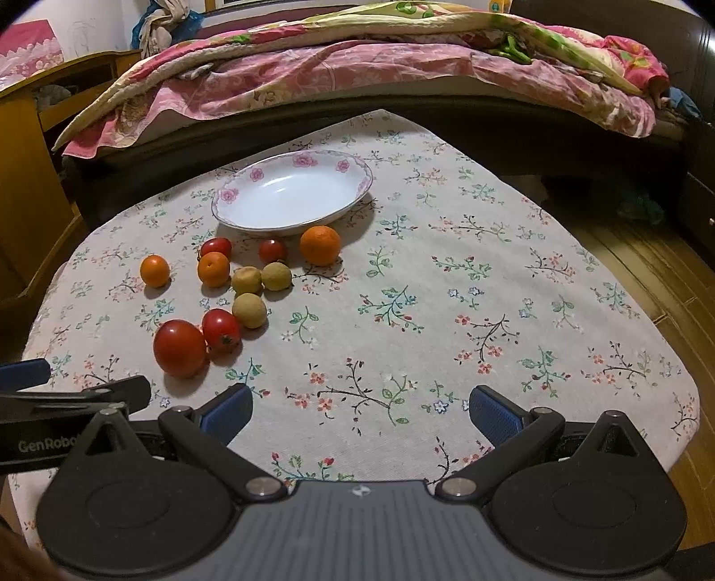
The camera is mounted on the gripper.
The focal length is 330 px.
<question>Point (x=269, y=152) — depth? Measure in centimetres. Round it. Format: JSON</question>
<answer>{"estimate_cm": 47}</answer>
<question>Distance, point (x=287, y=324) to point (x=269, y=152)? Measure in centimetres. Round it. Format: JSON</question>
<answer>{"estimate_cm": 34}</answer>
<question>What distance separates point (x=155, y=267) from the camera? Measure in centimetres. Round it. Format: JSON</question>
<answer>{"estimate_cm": 29}</answer>
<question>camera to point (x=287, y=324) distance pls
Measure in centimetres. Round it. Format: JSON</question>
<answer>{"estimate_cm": 26}</answer>
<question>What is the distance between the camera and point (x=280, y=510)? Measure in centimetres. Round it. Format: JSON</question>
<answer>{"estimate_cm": 5}</answer>
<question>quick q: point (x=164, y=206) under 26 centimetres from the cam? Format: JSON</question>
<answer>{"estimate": false}</answer>
